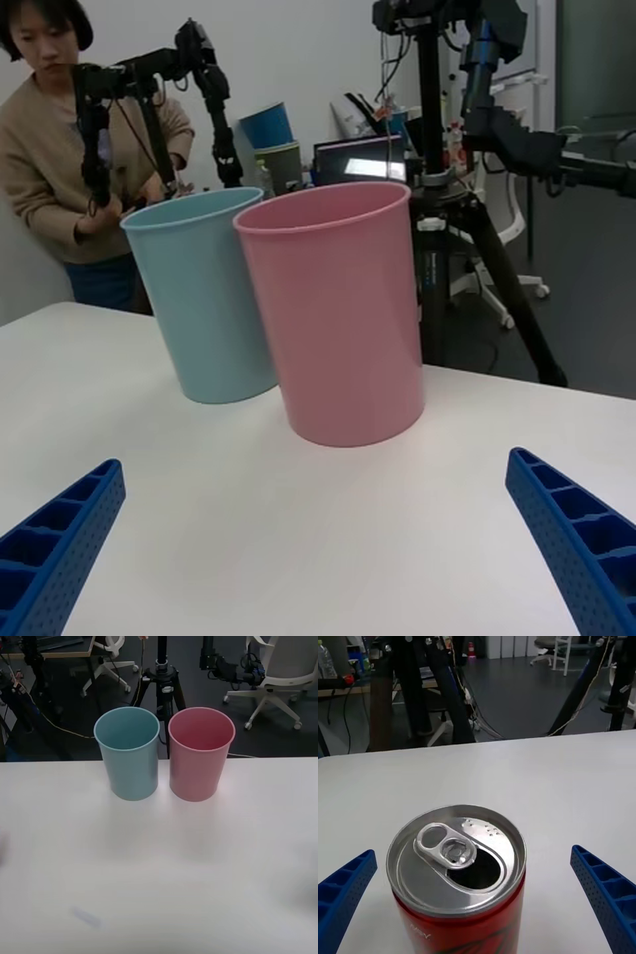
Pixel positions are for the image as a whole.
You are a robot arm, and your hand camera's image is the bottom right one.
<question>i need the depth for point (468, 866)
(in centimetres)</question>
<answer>I'd estimate 9.5 centimetres.</answer>
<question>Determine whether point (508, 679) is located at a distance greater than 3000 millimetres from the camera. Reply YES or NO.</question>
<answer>YES.</answer>
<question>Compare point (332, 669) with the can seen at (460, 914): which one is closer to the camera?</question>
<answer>The can seen at (460, 914), I think.</answer>
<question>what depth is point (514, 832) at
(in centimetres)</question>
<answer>Roughly 10.5 centimetres from the viewpoint.</answer>
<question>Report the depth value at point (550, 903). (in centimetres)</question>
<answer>Roughly 18.6 centimetres from the viewpoint.</answer>
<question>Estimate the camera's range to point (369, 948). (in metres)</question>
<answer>Around 0.167 metres.</answer>
